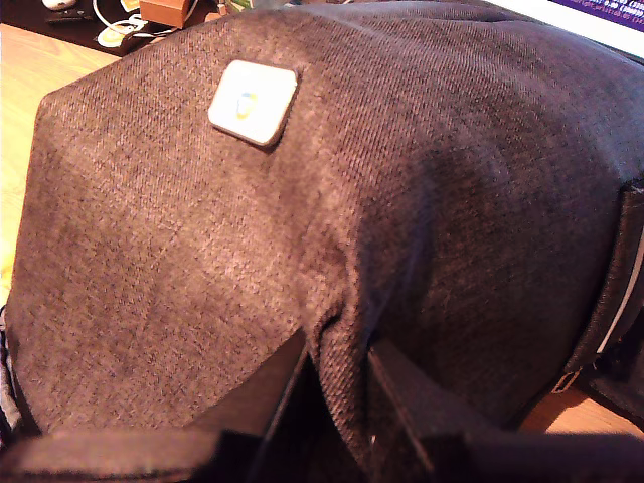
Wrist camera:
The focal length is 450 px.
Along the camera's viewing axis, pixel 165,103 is 168 millimetres out.
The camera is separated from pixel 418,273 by 135 millimetres.
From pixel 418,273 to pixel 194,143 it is 89 millimetres.
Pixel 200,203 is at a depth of 154 millimetres.
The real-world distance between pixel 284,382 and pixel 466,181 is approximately 85 millimetres.
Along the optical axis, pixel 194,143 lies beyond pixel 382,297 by 36 millimetres.
